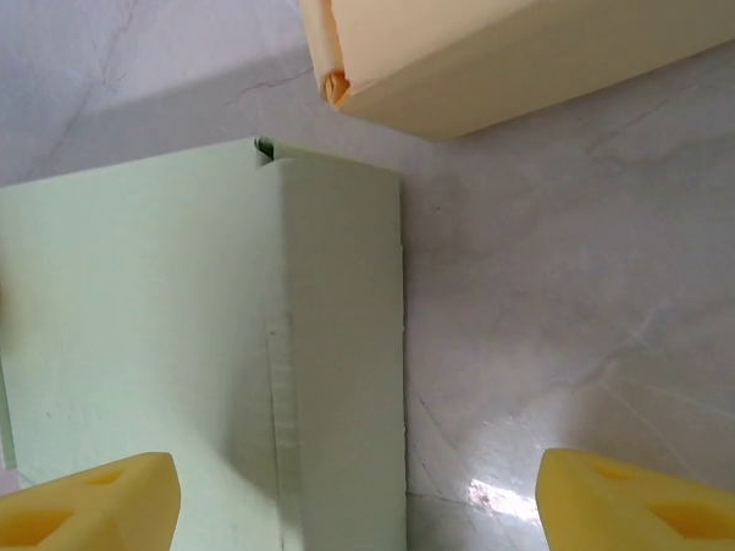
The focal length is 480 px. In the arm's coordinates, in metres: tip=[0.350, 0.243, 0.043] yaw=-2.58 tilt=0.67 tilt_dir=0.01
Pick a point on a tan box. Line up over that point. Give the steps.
Tan box: at (436, 70)
Where the gripper would land: (427, 422)
Error right in the picture: about 0.022 m
Error up in the picture: about 0.068 m
Picture right, in the arm's axes = (cos(yaw), sin(yaw)) = (cos(-2.58), sin(-2.58)) = (-0.846, -0.533)
Picture up, in the arm's axes = (-sin(yaw), cos(yaw)) = (0.533, -0.846)
Move = error right * picture right + error up * picture up = 0.022 * (-0.846, -0.533) + 0.068 * (0.533, -0.846) = (0.018, -0.069) m
Target = tip + move = (0.350, 0.243) + (0.018, -0.069) = (0.368, 0.174) m
Distance to move = sqrt(0.018^2 + (-0.069)^2) = 0.071 m
Lined up to begin with (within 0.02 m)? 0.071 >= 0.02, so no
